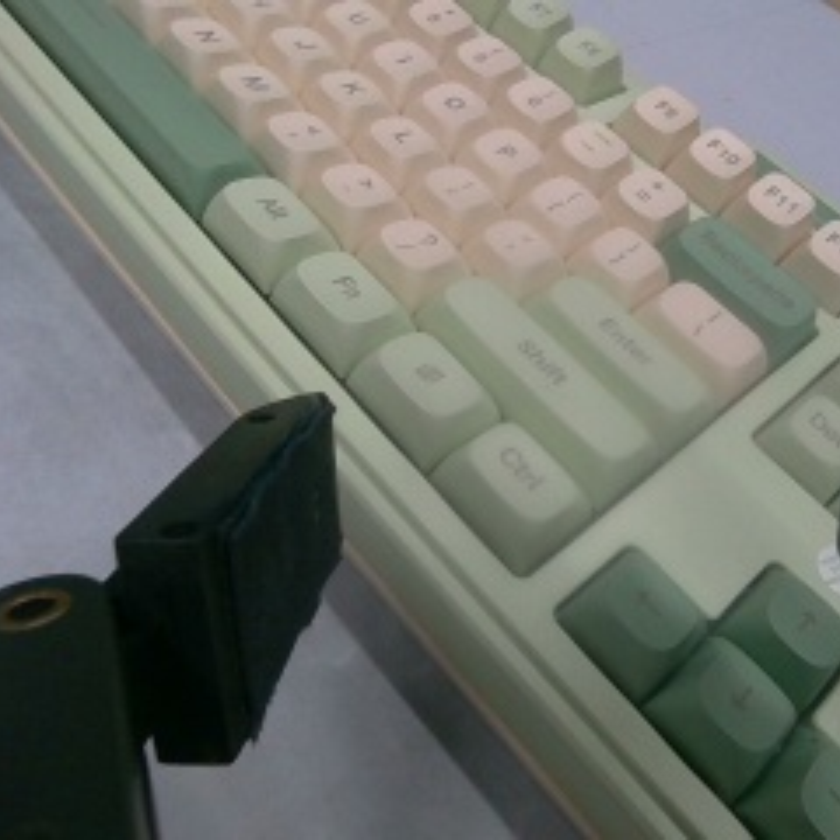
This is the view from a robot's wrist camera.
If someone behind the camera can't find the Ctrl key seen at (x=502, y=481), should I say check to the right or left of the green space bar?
right

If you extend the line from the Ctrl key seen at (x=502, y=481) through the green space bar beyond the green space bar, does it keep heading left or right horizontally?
left

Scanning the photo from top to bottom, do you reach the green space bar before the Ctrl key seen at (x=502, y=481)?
yes

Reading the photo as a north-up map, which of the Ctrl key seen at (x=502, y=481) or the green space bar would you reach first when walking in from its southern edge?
the Ctrl key

